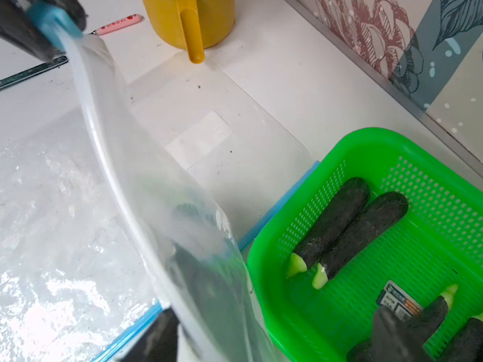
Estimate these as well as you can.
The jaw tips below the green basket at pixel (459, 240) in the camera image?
Yes.
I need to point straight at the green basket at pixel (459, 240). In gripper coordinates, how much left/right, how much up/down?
Go 0.233 meters to the right and 0.193 meters down.
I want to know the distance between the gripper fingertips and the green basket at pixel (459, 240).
That's about 0.391 meters.
